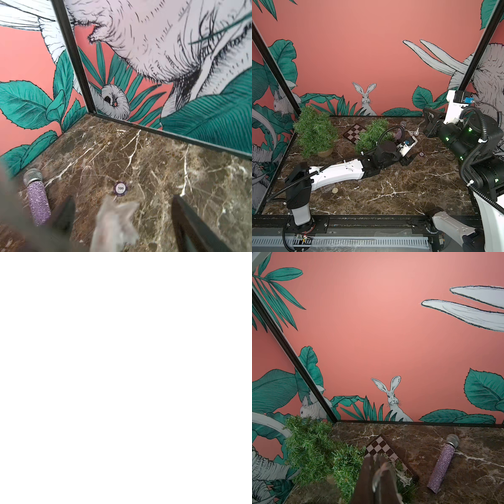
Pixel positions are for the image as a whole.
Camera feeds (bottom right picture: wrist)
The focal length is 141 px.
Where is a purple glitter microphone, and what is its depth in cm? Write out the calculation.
Position in the image: (443, 463)
Edge pixels: (431, 490), (455, 434)
Size in pixels = √((455 − 431)² + (490 − 434)²) = 61 px
Real size ≈ 23.1 cm
Depth = focal length × real size ÷ size in pixels = 141 × 23.1 ÷ 61 = 53.4 cm
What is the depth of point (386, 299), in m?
0.550
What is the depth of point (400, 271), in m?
0.488
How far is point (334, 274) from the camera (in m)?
0.569
